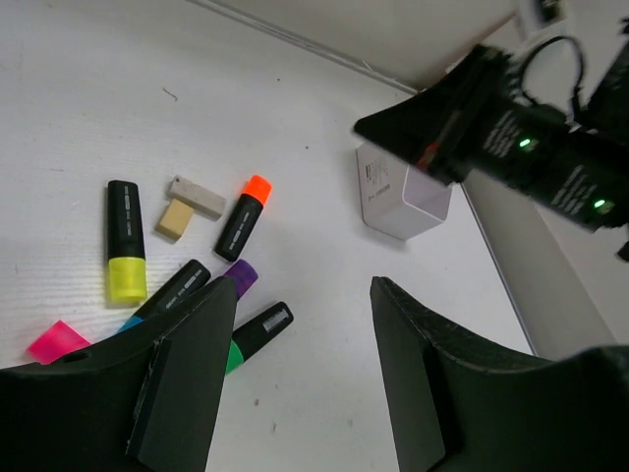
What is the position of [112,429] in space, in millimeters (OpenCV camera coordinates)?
(-33, 30, 62)

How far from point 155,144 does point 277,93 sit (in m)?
0.215

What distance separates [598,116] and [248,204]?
11.57 inches

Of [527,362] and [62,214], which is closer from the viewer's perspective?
[527,362]

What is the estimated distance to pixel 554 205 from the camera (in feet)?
0.811

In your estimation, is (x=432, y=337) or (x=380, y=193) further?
(x=380, y=193)

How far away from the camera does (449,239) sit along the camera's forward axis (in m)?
0.667

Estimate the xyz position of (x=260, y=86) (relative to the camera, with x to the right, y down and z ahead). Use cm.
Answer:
(-7.5, -20.8, 51.2)

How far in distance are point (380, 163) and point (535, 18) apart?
0.277m

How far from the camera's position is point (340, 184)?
534mm

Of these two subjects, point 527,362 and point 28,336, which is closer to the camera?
point 527,362

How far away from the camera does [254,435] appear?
32.0 cm

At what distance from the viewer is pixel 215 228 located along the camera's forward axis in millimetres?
378

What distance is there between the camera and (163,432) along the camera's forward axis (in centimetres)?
8.0

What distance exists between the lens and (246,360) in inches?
13.09

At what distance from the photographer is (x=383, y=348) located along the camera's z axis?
12.0 centimetres

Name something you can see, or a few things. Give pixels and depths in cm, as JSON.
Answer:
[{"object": "erasers", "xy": [187, 207], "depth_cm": 35.7}]

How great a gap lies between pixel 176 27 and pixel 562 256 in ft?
2.417
